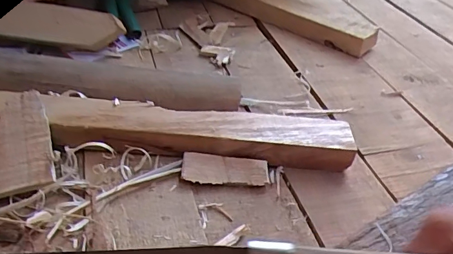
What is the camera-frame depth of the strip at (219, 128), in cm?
43.6
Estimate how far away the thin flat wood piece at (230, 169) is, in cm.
41.0
